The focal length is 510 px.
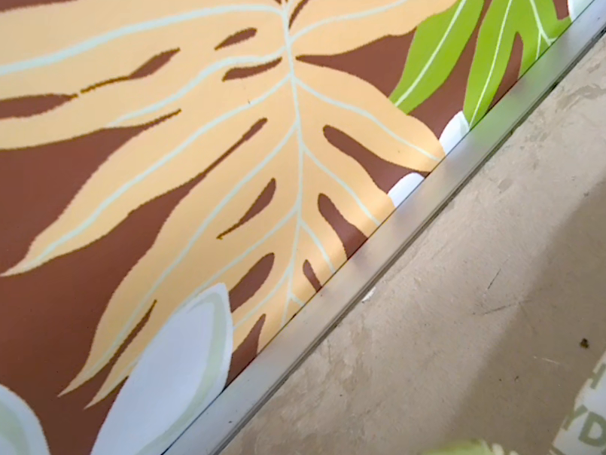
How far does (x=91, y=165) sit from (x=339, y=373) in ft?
0.39

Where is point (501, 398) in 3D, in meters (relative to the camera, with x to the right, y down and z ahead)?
(0.077, 0.063, 0.182)

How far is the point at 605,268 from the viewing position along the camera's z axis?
0.19 metres

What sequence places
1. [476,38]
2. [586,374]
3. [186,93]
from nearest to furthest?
[586,374], [186,93], [476,38]

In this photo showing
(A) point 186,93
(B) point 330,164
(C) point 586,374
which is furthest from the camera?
(B) point 330,164

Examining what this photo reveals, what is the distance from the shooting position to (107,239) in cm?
21.4

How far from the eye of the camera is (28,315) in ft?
0.69

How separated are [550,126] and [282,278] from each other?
0.527 ft

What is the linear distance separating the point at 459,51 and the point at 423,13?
0.122 feet

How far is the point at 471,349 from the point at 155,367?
0.14 metres

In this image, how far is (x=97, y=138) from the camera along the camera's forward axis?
0.651 ft

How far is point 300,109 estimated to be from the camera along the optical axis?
0.24 m

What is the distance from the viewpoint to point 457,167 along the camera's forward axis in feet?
0.94

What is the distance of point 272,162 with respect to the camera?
240 mm

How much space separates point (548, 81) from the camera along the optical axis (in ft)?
0.95

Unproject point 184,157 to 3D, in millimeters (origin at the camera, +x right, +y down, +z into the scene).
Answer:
(-42, -24, 217)

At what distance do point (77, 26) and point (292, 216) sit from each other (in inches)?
4.33

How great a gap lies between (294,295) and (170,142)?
0.10 m

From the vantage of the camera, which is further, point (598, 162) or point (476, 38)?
point (476, 38)

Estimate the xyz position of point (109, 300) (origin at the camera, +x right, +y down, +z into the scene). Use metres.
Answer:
(-0.073, 0.029, 0.224)

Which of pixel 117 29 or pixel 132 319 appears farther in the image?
pixel 132 319

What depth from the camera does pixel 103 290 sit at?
0.22 m

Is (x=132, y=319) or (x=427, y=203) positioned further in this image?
(x=427, y=203)
